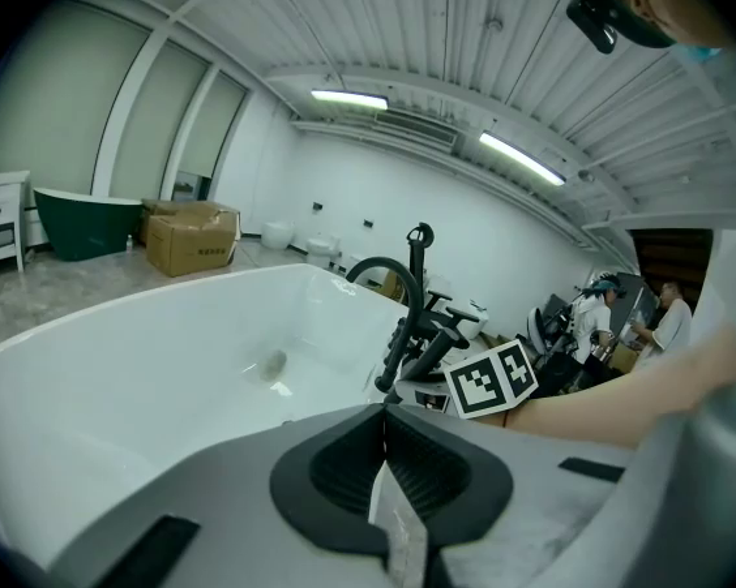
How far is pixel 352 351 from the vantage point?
1168mm

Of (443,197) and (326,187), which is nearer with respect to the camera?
(443,197)

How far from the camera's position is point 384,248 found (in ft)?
12.051

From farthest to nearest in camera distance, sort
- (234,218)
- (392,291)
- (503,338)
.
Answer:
(503,338) > (392,291) > (234,218)

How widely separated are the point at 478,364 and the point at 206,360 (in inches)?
34.95

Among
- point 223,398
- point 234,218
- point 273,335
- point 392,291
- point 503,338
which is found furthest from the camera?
point 503,338

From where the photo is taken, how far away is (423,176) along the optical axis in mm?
3254

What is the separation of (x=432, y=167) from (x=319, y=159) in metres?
2.265

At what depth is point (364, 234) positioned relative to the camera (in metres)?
3.719

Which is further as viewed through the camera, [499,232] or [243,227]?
[243,227]

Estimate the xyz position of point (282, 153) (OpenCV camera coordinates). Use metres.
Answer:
(-1.761, -2.875, 3.452)

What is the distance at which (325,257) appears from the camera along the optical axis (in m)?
3.643

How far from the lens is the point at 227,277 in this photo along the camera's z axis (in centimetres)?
68.4

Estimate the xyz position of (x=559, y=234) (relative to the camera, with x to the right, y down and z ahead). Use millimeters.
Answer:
(3590, -1225, 2734)

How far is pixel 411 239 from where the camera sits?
1.335 m

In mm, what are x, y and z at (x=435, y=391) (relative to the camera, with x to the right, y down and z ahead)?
(90, 132, 238)

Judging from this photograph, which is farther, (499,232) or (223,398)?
(499,232)

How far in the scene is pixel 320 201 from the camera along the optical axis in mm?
3818

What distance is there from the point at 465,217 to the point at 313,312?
3.233 metres

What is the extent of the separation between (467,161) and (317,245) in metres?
3.153

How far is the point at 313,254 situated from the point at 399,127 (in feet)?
8.313

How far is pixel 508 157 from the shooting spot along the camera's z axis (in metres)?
2.336

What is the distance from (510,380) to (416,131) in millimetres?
3570
